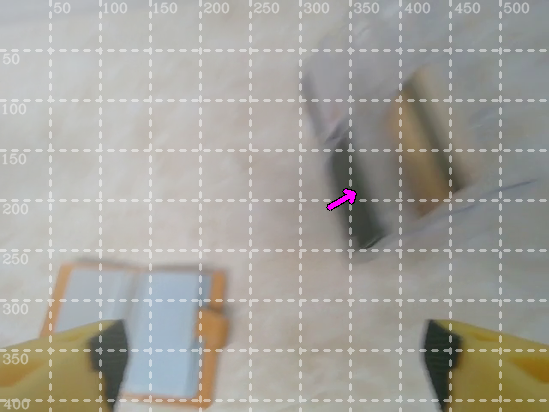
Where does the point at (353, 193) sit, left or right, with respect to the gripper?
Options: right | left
right
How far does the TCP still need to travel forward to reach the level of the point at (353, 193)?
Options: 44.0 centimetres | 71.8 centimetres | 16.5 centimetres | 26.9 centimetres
16.5 centimetres
